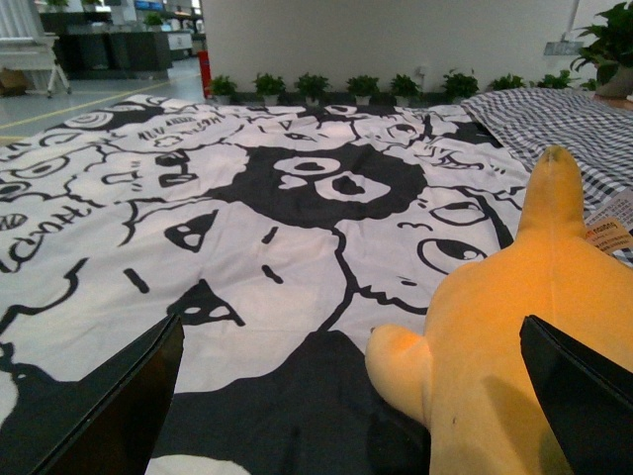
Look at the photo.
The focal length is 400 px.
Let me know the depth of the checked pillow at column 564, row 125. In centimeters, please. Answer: 87.4 centimeters
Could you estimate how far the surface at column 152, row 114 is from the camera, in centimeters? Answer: 115.1 centimeters
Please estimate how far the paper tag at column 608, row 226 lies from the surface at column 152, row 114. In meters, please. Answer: 1.192 meters
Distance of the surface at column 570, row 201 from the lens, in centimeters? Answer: 21.7 centimeters
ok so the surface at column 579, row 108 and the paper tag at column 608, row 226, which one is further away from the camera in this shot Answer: the surface at column 579, row 108
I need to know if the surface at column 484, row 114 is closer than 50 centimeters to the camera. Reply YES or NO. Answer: NO
